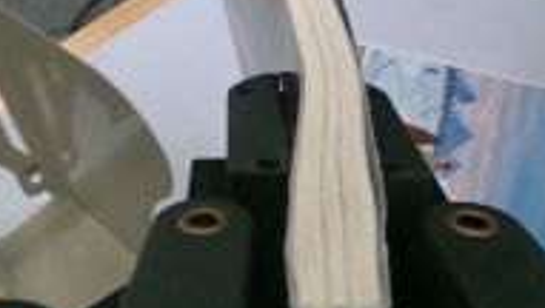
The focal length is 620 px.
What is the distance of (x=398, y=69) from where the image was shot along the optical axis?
47.4 centimetres

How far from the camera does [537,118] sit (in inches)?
17.40

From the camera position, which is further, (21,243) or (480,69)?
(480,69)

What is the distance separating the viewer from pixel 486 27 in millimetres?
532

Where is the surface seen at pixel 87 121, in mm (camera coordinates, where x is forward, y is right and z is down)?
(294, -89, -16)

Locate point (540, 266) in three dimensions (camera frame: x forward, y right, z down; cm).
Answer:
(6.8, 2.9, 1.2)

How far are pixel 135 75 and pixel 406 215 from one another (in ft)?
1.45

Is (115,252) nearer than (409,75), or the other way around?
(115,252)

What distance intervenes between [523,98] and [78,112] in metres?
0.32

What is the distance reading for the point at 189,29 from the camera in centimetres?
53.6

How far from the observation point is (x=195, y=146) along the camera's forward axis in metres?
0.45

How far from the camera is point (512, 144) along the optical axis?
0.43m

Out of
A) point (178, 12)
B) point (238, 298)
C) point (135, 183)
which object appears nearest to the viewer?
point (238, 298)

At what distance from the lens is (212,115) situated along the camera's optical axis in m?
0.47

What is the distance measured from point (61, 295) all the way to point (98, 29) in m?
0.27

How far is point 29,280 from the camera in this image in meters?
0.38

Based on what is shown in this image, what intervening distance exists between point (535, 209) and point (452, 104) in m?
0.10

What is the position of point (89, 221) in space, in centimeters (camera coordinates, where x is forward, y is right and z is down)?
(40.8, -12.1, 4.4)

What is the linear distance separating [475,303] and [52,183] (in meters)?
0.39

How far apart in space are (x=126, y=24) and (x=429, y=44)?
269 mm

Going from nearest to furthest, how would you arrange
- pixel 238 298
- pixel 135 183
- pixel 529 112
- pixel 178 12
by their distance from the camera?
pixel 238 298 → pixel 135 183 → pixel 529 112 → pixel 178 12

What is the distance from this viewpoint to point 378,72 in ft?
1.55

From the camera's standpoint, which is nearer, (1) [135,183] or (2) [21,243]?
(1) [135,183]
